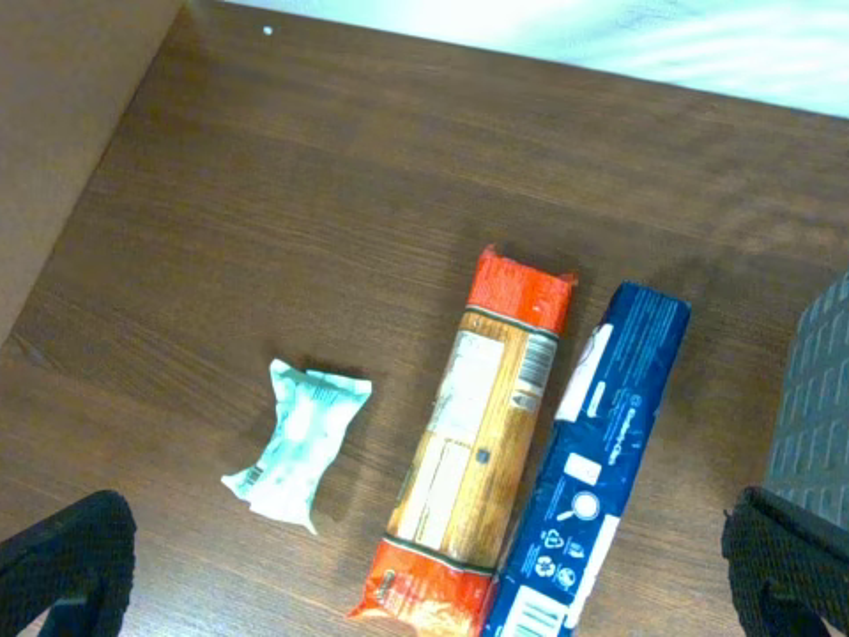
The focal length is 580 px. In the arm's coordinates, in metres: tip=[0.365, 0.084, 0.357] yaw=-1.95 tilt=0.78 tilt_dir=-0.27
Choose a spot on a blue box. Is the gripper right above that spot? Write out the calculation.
Blue box: at (614, 391)
Going straight down, the gripper lands at: (496, 510)
Offset right in the image ≈ 0.081 m
Offset up in the image ≈ 0.078 m
Image right, in the arm's axes = (cos(yaw), sin(yaw)) = (cos(-1.95), sin(-1.95)) = (-0.370, -0.929)
Image up, in the arm's axes = (-sin(yaw), cos(yaw)) = (0.929, -0.370)
Move = offset right · image right + offset up · image up = 0.081 · (-0.370, -0.929) + 0.078 · (0.929, -0.370) = (0.042, -0.104) m
Goal = tip + move = (0.365, 0.084) + (0.042, -0.104) = (0.407, -0.020) m
Length of the move = √(0.042² + (-0.104)²) = 0.112 m
Lined up (within 0.02 m)? 0.112 ≥ 0.02, so no
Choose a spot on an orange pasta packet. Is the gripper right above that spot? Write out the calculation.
Orange pasta packet: at (441, 545)
Going straight down, the gripper lands at: (496, 510)
Offset right in the image ≈ -0.040 m
Offset up in the image ≈ -0.024 m
Image right, in the arm's axes = (cos(yaw), sin(yaw)) = (cos(-1.95), sin(-1.95)) = (-0.370, -0.929)
Image up, in the arm's axes = (-sin(yaw), cos(yaw)) = (0.929, -0.370)
Move = offset right · image right + offset up · image up = -0.040 · (-0.370, -0.929) + (-0.024) · (0.929, -0.370) = (-0.007, 0.046) m
Goal = tip + move = (0.365, 0.084) + (-0.007, 0.046) = (0.358, 0.130) m
Length of the move = √((-0.007)² + 0.046²) = 0.047 m
Lined up (within 0.02 m)? 0.047 ≥ 0.02, so no
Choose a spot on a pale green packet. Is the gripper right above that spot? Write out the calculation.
Pale green packet: at (319, 399)
Going straight down, the gripper lands at: (496, 510)
Offset right in the image ≈ -0.138 m
Offset up in the image ≈ 0.081 m
Image right, in the arm's axes = (cos(yaw), sin(yaw)) = (cos(-1.95), sin(-1.95)) = (-0.370, -0.929)
Image up, in the arm's axes = (-sin(yaw), cos(yaw)) = (0.929, -0.370)
Move = offset right · image right + offset up · image up = -0.138 · (-0.370, -0.929) + 0.081 · (0.929, -0.370) = (0.126, 0.098) m
Goal = tip + move = (0.365, 0.084) + (0.126, 0.098) = (0.491, 0.182) m
Length of the move = √(0.126² + 0.098²) = 0.160 m
Lined up (within 0.02 m)? 0.160 ≥ 0.02, so no
